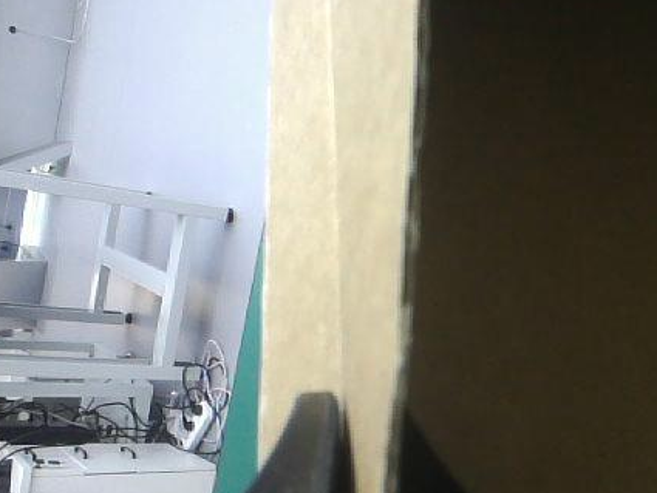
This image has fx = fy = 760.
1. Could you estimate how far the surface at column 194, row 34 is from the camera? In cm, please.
296.7 cm
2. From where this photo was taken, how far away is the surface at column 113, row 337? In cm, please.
309.7 cm
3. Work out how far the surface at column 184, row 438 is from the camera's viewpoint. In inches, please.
102.8 in
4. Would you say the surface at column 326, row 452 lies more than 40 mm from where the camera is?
yes
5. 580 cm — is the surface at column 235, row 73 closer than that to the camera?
yes
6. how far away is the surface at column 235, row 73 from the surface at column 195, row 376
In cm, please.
104.7 cm
